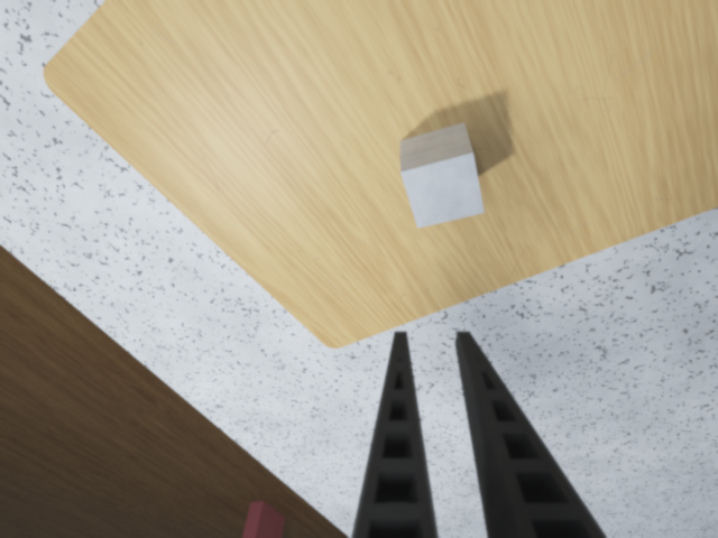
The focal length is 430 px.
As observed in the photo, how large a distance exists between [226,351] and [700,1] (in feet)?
1.417

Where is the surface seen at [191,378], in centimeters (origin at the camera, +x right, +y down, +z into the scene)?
(-18.4, 12.0, 46.6)

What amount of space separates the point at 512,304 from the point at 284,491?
247.8 cm

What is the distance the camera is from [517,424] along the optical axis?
0.369 feet

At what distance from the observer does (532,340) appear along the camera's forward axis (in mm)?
389

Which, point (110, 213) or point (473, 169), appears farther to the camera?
point (110, 213)

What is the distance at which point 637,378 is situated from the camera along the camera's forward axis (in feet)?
1.364

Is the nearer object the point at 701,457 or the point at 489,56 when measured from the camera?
the point at 489,56

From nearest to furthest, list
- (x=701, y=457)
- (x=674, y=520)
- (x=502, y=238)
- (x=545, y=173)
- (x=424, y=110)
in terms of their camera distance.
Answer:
1. (x=424, y=110)
2. (x=545, y=173)
3. (x=502, y=238)
4. (x=701, y=457)
5. (x=674, y=520)

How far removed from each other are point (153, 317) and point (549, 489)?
384mm

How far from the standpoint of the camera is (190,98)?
0.259m

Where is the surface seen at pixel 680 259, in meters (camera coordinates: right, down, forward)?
(0.240, -0.007, 0.318)

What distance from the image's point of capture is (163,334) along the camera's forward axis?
41.8 centimetres

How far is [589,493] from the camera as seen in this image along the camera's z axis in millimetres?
595

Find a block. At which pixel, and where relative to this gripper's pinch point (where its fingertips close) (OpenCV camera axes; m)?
(441,176), offset (0.022, -0.075, 0.093)

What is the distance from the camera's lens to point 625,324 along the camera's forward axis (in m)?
0.367

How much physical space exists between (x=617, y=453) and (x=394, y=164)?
474mm

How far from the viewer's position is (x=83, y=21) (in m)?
0.236
